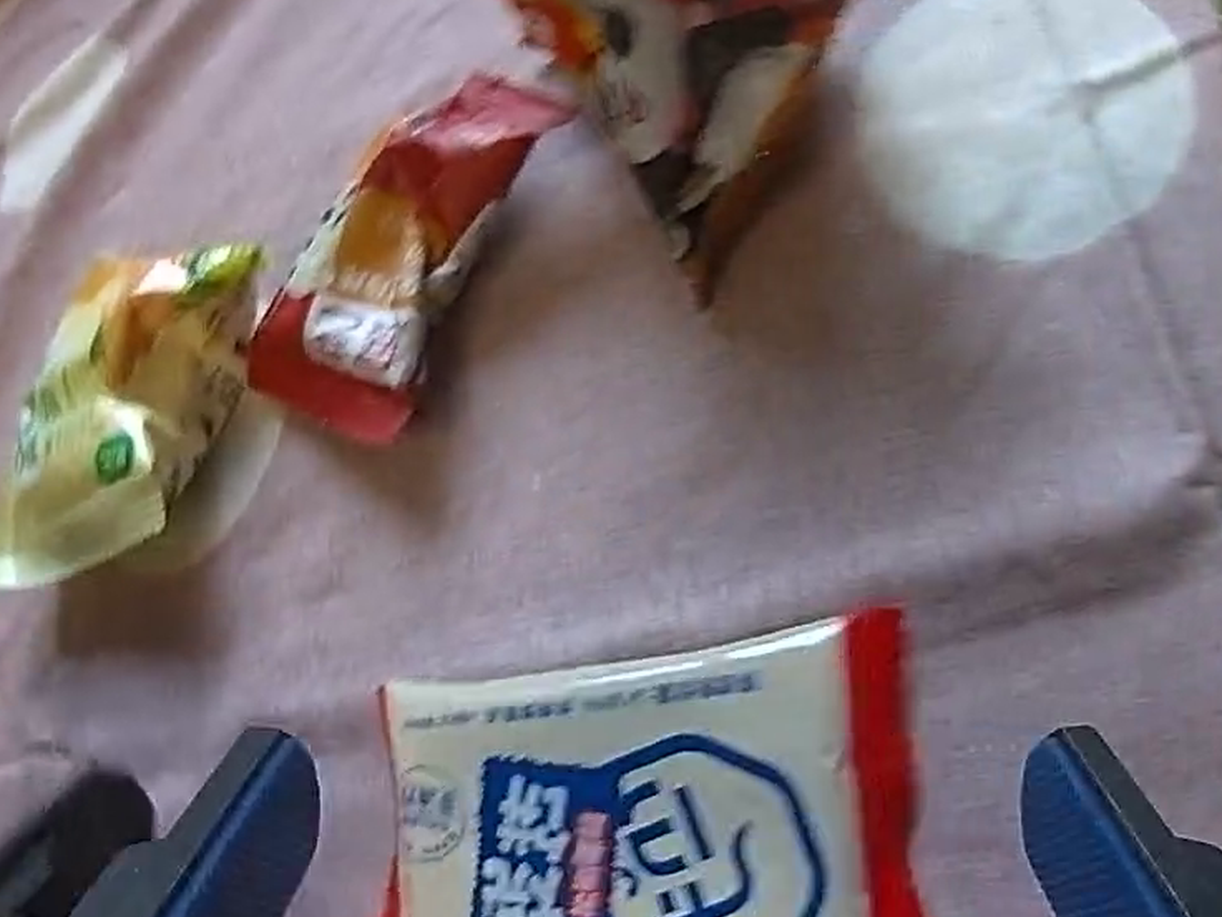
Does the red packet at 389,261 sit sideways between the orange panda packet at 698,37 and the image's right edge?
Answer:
no
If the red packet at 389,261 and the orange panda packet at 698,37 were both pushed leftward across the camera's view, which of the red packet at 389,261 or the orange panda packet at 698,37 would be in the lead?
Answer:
the red packet
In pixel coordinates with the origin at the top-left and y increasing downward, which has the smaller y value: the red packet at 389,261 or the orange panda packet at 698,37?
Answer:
the orange panda packet
